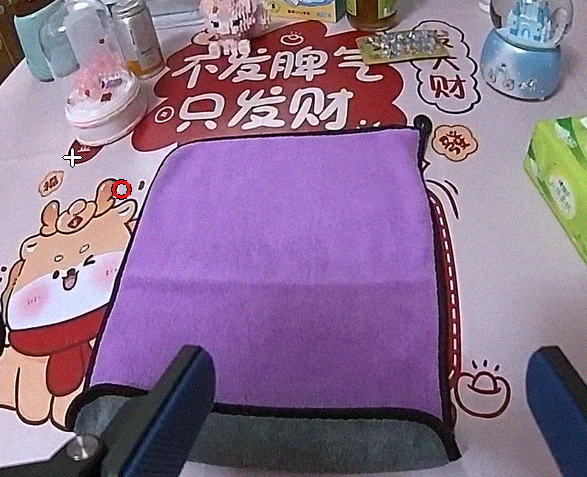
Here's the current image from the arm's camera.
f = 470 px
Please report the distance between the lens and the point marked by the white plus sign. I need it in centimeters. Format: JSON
{"estimate_cm": 54.0}
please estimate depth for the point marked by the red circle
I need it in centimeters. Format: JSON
{"estimate_cm": 49.4}
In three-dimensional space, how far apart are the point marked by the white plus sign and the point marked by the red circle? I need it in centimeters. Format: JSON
{"estimate_cm": 11.2}
